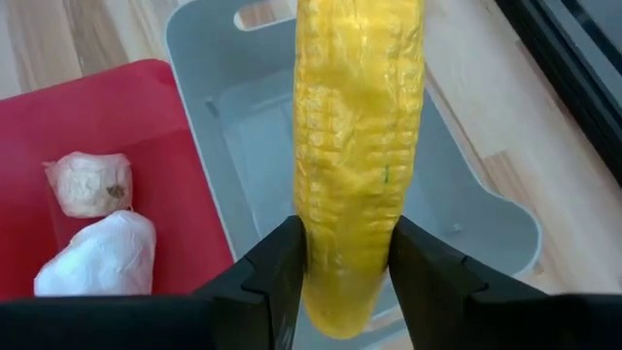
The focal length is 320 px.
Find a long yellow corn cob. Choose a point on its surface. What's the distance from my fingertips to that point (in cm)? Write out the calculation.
Where the fingertips would meet: at (345, 231), depth ≈ 10.9 cm
Long yellow corn cob: at (359, 136), depth ≈ 8.4 cm
Ahead = object depth − fingertip depth = 8.4 − 10.9 = -2.5 cm
Right of the fingertips ≈ 0.1 cm
Down from the fingertips ≈ -2.9 cm
Total distance = √(ahead² + right² + down²) = √((-2.5)² + 0.1² + (-2.9)²) = 3.8 cm
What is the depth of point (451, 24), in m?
0.27
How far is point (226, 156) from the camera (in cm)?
21.9
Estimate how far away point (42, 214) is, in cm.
20.2
